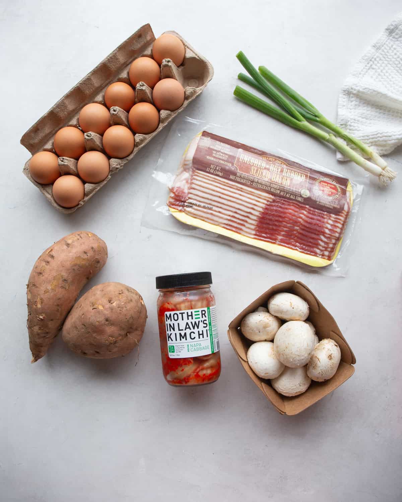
Q1. The sweet potato at (x=60, y=284) — depth? Reply in plain English.
A1. Roughly 66.1 centimetres from the viewpoint.

Q2. What's farther from the viewpoint: the egg carton at (x=96, y=93) or the kimchi jar at (x=188, y=329)? Reply in plain English.
A2. The egg carton is further.

Q3. Estimate how far from the lens the bacon package is. Reply in plain English.
A3. About 71.7 centimetres from the camera.

Q4. What distance is the cardboard produce basket from the camera at? Reply in plain English.
A4. I'd estimate 65.3 centimetres.

Q5. Is it more than 50 centimetres from the camera to the black jar lid at (x=183, y=280)?
A5. yes

Q6. Give me the depth of the surface at (x=249, y=268). Reply in plain English.
A6. Its depth is about 71.9 centimetres.

Q7. The sweet potato at (x=60, y=284) from the black jar lid at (x=183, y=280), distance? Reply in plain English.
A7. Best guess: 16.4 centimetres.

Q8. Find the distance between the surface at (x=304, y=59) and the camera. Reply in plain English.
A8. I'd say 75.2 centimetres.

